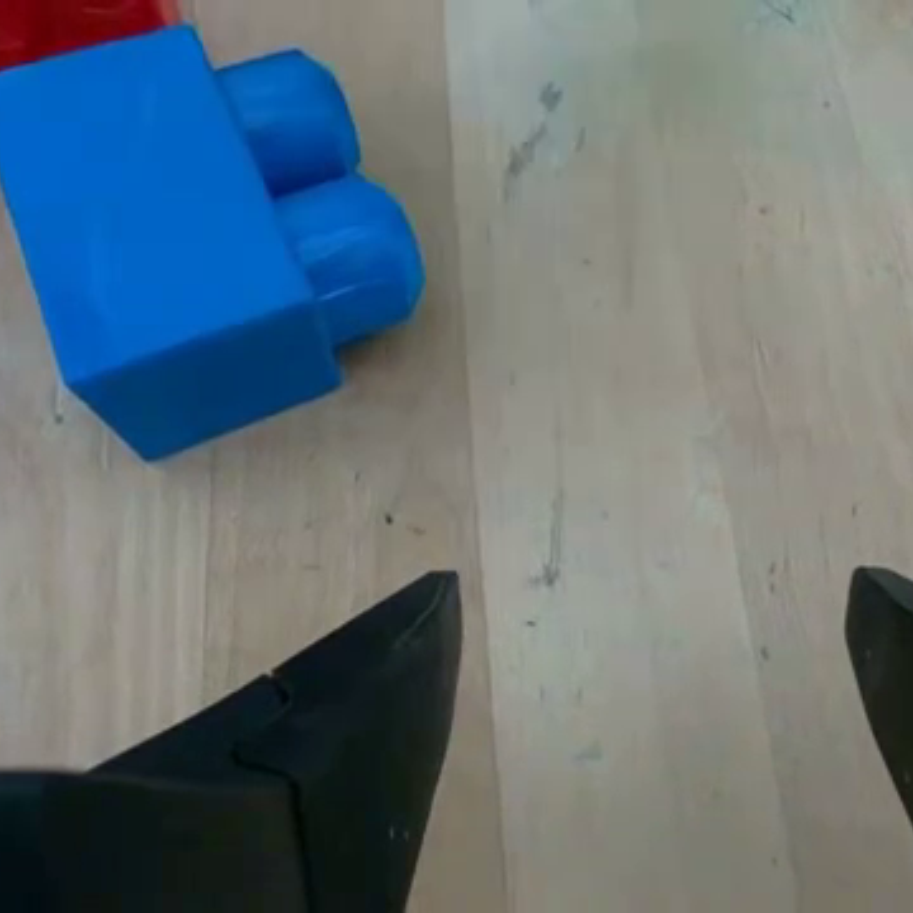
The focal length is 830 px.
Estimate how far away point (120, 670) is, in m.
0.136
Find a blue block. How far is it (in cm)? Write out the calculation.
Location: (221, 254)
Edge pixels: (34, 280), (358, 177)
Apparent size = √((358 - 34)² + (280 - 177)²) = 340 px
Actual size ≈ 5.4 cm
Depth = focal length × actual size / apparent size = 830 × 5.4 / 340 = 13.2 cm
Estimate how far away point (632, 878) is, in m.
0.132
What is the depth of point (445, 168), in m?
0.179
